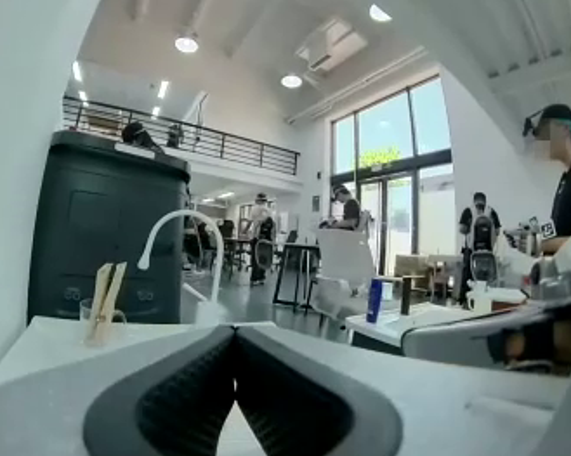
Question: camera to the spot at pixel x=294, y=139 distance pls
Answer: 744.5 centimetres

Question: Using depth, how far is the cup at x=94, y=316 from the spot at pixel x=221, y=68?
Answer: 669.4 centimetres

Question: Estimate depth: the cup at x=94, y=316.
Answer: 47.2 centimetres

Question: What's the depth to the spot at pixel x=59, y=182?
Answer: 56.6 centimetres

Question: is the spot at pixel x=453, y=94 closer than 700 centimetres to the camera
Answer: yes

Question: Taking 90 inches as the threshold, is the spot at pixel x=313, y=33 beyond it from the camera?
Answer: yes

